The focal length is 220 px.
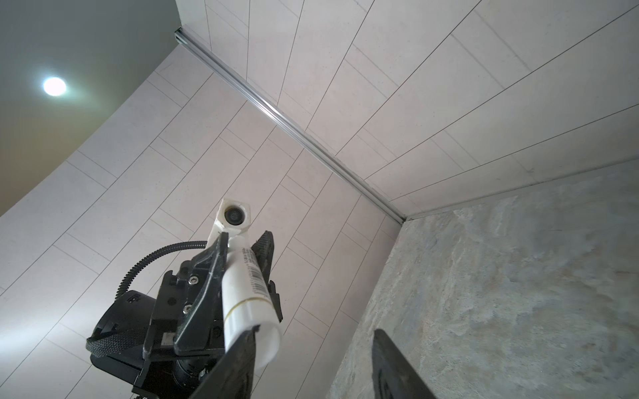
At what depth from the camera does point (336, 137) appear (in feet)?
2.342

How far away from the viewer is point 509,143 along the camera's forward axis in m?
0.446

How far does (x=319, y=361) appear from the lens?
2.277ft

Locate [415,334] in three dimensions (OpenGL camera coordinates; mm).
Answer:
(235, -244, -489)

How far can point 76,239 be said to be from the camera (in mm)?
588

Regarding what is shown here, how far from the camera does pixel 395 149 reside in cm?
61.9

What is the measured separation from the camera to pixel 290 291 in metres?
0.709

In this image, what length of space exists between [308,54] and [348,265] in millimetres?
593

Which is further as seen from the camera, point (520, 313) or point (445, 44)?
point (445, 44)

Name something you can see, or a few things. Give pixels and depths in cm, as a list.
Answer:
- white glue stick [244,293]: 11.2 cm

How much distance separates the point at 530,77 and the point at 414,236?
1.416 feet

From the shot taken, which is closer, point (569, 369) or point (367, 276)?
point (569, 369)

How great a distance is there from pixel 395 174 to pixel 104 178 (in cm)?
84.8

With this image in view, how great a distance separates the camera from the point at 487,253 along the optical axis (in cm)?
45.6

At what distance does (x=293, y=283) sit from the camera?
0.716 m

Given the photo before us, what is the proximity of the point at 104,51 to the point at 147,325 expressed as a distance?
0.677 m

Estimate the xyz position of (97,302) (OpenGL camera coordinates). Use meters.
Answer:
(-0.542, -0.208, -0.576)

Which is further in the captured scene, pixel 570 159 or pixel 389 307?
pixel 389 307
